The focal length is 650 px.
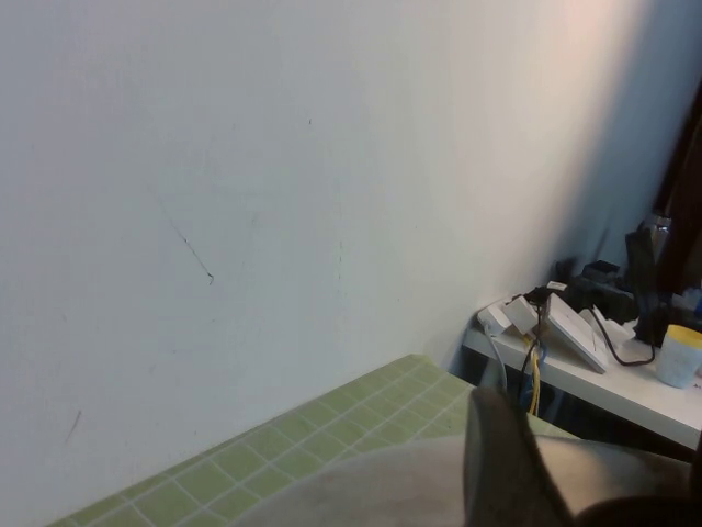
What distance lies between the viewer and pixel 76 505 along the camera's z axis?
0.542 m

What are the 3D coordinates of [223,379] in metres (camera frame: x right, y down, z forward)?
(-0.127, 0.111, 0.646)

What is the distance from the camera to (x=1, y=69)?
353 mm

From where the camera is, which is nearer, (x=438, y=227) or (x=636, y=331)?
(x=438, y=227)

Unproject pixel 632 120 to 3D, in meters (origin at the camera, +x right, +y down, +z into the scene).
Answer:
(0.702, -0.366, 1.662)

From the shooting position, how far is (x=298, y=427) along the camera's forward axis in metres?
0.762

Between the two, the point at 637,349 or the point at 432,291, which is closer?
the point at 432,291

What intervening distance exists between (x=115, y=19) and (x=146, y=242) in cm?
15.9

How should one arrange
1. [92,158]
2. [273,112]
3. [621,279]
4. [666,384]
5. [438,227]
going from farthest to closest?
1. [621,279]
2. [666,384]
3. [438,227]
4. [273,112]
5. [92,158]

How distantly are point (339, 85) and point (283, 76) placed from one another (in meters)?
0.083

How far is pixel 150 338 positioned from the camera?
21.03 inches

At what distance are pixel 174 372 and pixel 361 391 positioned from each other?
36.3cm

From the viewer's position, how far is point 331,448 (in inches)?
29.09

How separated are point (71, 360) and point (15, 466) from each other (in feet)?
0.273

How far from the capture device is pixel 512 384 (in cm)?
124.9

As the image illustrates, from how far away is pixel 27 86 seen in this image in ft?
1.208

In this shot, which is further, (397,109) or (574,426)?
(574,426)

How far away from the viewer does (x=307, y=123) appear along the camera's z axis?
595mm

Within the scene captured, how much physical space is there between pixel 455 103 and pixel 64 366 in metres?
0.566

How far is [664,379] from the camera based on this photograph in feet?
4.134

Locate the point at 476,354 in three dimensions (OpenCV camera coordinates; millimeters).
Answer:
(249, 177, 1323)

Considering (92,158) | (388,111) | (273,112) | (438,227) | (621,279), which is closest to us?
(92,158)

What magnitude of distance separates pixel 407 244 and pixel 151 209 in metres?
0.460
